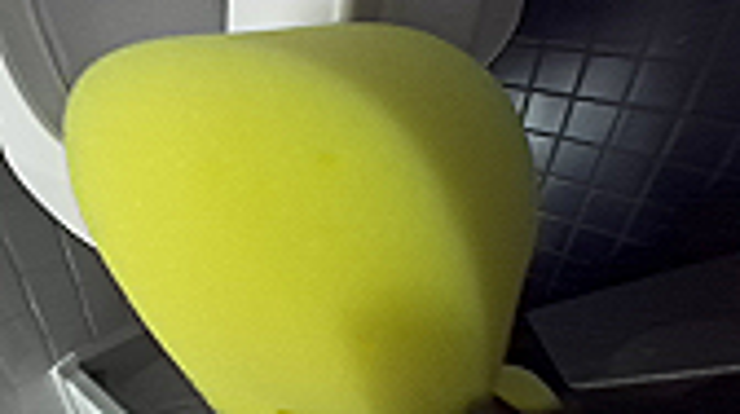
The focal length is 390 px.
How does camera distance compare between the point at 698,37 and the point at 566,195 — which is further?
the point at 566,195

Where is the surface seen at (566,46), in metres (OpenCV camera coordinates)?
(0.239, -0.190, 0.443)

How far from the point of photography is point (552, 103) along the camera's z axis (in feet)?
1.549

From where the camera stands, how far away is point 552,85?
46.5 cm

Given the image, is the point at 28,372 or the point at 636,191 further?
the point at 28,372

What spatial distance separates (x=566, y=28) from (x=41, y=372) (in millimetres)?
1094

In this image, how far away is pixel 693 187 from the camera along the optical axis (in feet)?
1.379

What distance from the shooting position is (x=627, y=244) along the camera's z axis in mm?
481

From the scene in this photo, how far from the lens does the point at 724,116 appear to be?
0.385 metres

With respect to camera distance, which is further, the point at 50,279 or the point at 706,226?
the point at 50,279

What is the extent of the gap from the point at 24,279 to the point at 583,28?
97.8 cm

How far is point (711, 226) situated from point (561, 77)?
235 mm

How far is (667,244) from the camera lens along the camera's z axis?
0.456 meters

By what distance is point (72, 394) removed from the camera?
0.787 m

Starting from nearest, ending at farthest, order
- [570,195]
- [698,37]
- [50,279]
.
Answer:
[698,37], [570,195], [50,279]

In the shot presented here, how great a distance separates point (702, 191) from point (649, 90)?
4.95 inches

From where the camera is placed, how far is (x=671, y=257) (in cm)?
45.9

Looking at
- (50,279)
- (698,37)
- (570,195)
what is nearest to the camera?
(698,37)

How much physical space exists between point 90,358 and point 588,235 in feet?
3.238

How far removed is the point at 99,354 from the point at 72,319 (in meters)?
0.102

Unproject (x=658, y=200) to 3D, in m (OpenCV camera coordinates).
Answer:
(0.348, -0.012, 0.444)

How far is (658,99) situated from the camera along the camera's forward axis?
1.347 ft

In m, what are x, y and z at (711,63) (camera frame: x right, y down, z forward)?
(0.348, -0.145, 0.377)
